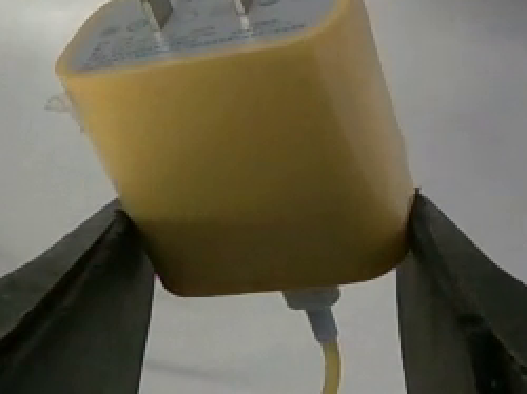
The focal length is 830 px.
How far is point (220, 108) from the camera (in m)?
0.108
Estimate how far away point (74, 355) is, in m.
0.095
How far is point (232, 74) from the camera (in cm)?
10.4
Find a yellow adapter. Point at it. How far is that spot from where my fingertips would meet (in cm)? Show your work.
Where the fingertips would meet: at (273, 210), depth ≈ 14.9 cm
Yellow adapter: at (228, 91), depth ≈ 10.6 cm
Forward = object depth - fingertip depth = 10.6 - 14.9 = -4.3 cm
Right of the fingertips ≈ -0.4 cm
Down from the fingertips ≈ -2.0 cm
Total distance = √(forward² + right² + down²) = √((-4.3)² + (-0.4)² + (-2.0)²) = 4.8 cm
